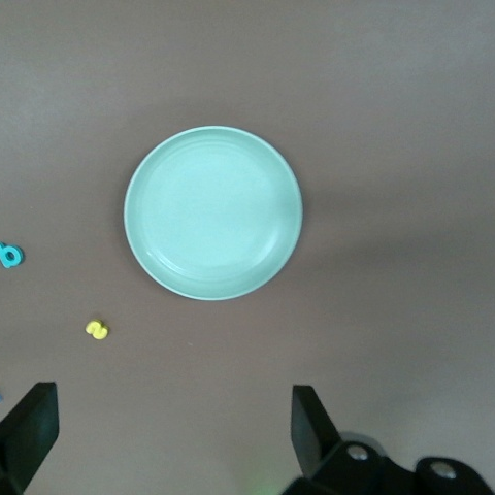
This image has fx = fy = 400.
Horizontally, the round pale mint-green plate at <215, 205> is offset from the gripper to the right.
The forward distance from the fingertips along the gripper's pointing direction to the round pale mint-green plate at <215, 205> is 31 cm.
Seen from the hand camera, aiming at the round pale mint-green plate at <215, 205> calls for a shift up.
